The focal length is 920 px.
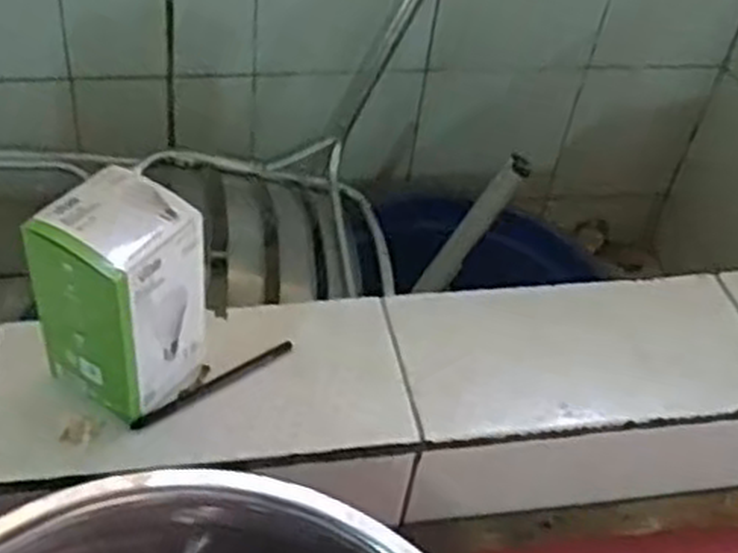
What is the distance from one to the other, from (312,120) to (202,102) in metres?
0.195

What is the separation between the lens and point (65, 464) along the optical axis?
0.609m

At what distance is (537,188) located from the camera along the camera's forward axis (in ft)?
6.030

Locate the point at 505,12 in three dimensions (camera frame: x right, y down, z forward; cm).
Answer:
(22.9, -44.5, 158.4)

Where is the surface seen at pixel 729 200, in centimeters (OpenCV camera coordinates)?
(67.4, -14.1, 176.9)

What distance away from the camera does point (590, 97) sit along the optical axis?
6.322 feet

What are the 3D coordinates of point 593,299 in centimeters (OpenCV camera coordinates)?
(18.9, 2.0, 79.2)

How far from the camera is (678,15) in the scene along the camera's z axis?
1766mm

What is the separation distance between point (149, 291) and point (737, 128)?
144.7cm

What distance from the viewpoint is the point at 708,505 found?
77.4 cm

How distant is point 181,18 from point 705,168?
1022mm

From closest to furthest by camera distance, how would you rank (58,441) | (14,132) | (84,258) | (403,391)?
(84,258)
(58,441)
(403,391)
(14,132)

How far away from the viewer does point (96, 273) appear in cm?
55.7

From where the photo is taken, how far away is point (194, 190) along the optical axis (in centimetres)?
155.2

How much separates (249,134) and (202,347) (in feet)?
3.277

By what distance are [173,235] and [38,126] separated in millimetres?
1092

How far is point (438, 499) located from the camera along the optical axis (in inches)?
28.03

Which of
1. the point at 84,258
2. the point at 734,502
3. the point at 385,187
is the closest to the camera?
the point at 84,258

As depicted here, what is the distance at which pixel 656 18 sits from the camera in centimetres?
179.1

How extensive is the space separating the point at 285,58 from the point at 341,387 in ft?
3.263

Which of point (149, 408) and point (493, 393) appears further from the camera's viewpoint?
point (493, 393)

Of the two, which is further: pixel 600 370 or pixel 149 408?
pixel 600 370
